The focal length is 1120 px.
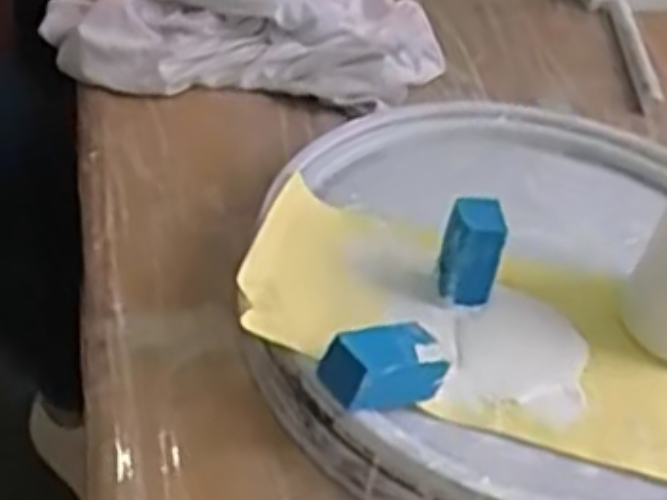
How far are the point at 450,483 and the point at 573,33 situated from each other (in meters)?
0.439

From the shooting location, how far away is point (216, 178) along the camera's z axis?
62.3cm

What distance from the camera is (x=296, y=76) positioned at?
70.6cm

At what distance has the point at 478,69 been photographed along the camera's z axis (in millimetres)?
785

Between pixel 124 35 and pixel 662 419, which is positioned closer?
pixel 662 419

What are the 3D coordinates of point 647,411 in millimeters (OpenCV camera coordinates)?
(142, 73, 526)

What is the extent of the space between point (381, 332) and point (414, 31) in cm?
33.9

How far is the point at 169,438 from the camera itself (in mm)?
499

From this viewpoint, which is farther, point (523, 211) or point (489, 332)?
point (523, 211)

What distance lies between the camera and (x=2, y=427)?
1290 millimetres

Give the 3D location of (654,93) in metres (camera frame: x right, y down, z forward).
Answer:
(0.212, -0.104, 0.753)

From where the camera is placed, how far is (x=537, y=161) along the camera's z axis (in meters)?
0.656

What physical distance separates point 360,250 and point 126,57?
222 mm

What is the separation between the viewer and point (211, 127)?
0.667 meters

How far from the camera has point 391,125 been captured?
65.2cm

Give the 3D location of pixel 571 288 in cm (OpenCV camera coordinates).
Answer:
(11.8, 1.9, 57.3)

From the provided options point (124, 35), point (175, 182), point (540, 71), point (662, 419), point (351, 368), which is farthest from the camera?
point (540, 71)

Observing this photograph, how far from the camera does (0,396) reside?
127.8 cm

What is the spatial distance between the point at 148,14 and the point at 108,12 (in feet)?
0.084

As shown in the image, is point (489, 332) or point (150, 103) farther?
point (150, 103)

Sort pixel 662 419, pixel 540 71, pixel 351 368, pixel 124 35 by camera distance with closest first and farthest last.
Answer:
pixel 351 368 < pixel 662 419 < pixel 124 35 < pixel 540 71

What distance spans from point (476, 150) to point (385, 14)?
0.154 meters

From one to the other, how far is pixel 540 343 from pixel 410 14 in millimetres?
315
